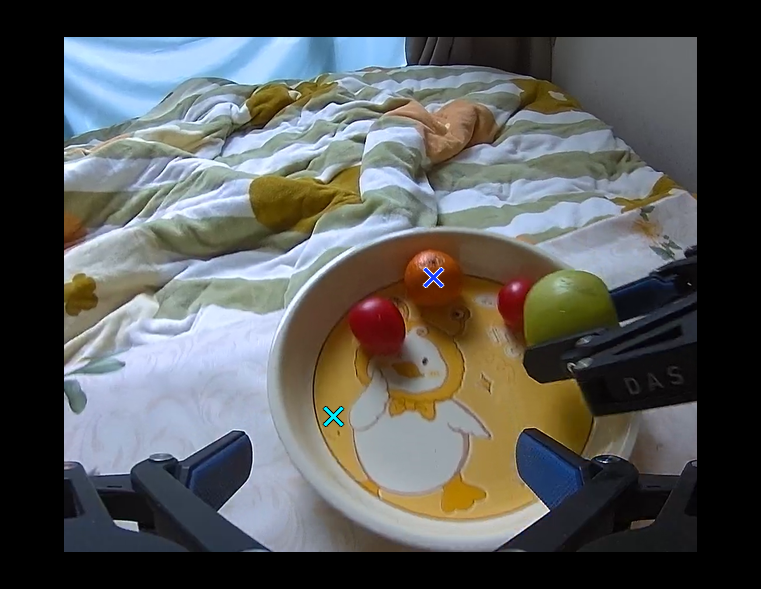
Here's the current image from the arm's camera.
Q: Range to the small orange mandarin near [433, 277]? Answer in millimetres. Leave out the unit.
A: 253
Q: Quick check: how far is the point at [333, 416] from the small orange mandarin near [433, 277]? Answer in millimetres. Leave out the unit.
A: 98
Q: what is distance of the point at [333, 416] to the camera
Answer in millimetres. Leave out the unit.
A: 221
